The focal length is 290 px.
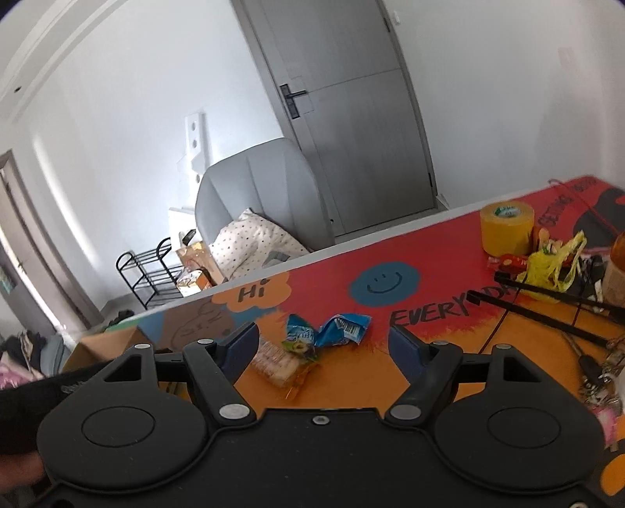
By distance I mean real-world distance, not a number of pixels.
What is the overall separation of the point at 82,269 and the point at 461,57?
3.349 meters

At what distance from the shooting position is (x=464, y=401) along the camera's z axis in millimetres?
55

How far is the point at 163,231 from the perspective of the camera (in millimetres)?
2045

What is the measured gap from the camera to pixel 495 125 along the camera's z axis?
2.737 feet

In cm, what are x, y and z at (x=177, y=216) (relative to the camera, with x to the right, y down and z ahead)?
(-92.2, -26.9, 170.4)

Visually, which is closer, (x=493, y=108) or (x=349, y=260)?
(x=349, y=260)

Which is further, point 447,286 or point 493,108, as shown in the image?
point 493,108

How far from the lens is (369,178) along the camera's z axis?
1.878 m

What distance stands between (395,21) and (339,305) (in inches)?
68.47

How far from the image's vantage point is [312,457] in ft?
0.142

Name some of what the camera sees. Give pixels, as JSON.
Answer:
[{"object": "clear cracker pack", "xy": [279, 362]}]

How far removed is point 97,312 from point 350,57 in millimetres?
3128

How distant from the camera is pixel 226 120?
1653mm

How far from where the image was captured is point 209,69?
1.473 m

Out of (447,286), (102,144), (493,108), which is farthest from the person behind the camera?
(102,144)

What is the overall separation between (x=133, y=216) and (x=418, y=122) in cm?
221.9

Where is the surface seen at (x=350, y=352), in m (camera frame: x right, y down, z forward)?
(0.032, 0.102, 0.303)

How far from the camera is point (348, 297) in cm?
38.3
